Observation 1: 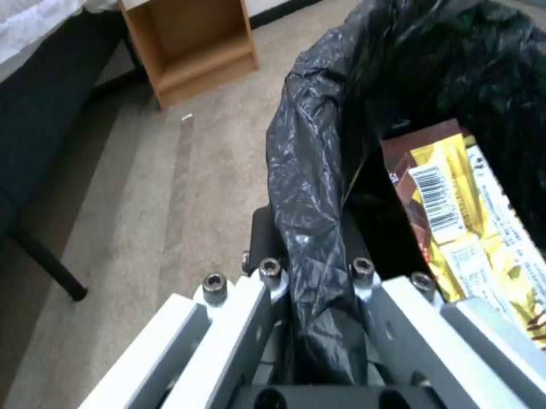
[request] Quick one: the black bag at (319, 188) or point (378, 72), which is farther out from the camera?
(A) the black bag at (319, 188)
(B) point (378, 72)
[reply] (B) point (378, 72)
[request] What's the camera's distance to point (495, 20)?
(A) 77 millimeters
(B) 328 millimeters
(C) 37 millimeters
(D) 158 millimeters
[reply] (D) 158 millimeters
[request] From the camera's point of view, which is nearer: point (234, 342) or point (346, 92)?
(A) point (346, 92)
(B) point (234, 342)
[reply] (B) point (234, 342)
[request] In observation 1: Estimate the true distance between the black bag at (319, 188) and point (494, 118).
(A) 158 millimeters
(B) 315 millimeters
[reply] (A) 158 millimeters
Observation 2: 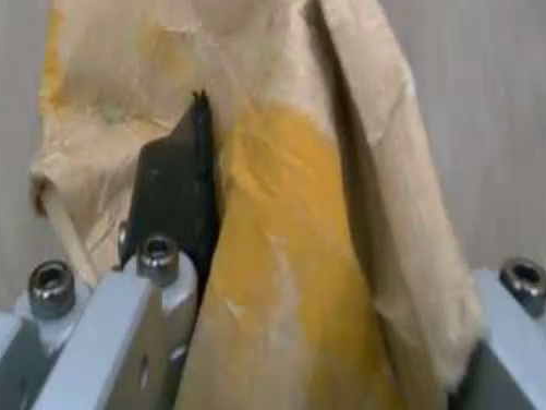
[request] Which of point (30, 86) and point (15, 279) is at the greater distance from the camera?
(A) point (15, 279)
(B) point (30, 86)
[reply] (B) point (30, 86)
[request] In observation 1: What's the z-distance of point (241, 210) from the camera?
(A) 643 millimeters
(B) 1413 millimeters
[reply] (A) 643 millimeters
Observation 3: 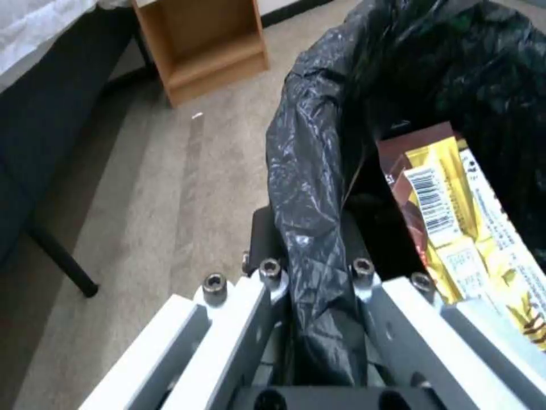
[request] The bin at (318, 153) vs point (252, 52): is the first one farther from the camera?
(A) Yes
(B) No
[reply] (B) No
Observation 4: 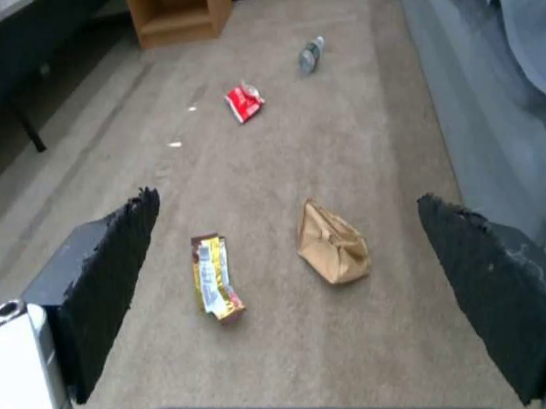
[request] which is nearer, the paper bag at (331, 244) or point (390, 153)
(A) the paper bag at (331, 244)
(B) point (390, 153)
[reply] (A) the paper bag at (331, 244)
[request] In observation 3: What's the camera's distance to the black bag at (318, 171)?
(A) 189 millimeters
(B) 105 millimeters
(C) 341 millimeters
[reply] (B) 105 millimeters
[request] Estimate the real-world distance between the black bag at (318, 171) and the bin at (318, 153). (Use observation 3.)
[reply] 6 millimeters
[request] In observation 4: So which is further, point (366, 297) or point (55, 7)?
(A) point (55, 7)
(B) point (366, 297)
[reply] (A) point (55, 7)
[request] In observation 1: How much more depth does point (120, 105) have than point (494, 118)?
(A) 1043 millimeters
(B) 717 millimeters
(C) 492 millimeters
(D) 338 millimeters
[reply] (A) 1043 millimeters
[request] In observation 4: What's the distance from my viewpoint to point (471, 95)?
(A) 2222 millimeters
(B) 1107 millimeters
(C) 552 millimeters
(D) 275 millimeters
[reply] (C) 552 millimeters
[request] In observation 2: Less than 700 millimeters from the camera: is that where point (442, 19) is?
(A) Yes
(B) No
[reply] (A) Yes
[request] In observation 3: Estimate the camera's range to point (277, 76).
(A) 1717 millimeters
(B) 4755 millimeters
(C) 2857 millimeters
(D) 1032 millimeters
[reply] (D) 1032 millimeters
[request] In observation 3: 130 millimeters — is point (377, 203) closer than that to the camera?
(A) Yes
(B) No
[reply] (B) No
